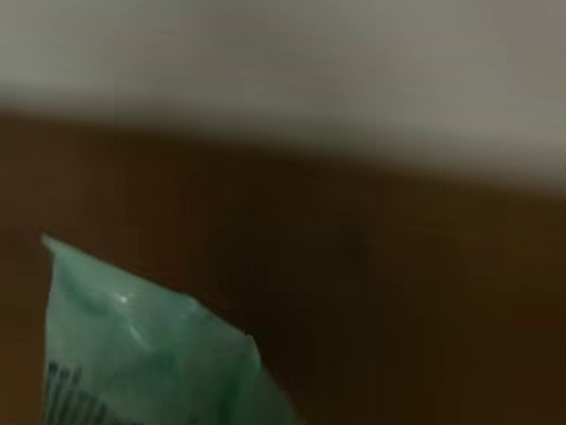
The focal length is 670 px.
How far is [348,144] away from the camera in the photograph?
49.9 centimetres

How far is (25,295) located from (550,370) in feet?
1.17

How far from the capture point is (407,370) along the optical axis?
43.9cm

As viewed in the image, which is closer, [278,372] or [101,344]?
[101,344]

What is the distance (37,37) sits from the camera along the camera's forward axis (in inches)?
15.66

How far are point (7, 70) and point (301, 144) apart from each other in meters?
0.21

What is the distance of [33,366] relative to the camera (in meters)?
0.37

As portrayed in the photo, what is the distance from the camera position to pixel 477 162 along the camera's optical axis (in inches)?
20.68

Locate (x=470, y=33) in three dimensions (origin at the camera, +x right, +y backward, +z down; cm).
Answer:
(11.3, -42.0, -10.8)

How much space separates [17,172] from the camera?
0.42 metres

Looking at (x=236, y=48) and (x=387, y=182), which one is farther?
(x=387, y=182)

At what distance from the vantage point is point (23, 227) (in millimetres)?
406

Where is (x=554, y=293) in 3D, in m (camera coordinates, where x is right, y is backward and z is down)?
(0.199, -0.497, 0.060)

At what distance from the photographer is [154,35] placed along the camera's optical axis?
0.40m

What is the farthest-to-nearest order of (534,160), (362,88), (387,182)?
(534,160), (387,182), (362,88)

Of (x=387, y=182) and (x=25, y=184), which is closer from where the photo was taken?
(x=25, y=184)

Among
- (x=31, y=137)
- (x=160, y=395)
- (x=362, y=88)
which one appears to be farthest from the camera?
(x=362, y=88)

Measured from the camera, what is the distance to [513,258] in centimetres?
49.9

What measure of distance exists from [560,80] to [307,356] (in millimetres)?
252

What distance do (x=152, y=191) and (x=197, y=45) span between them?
9.8cm

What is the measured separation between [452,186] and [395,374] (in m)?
0.15

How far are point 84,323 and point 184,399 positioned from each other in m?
0.03

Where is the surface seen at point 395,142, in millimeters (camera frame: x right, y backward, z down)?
(83, -508, -52)
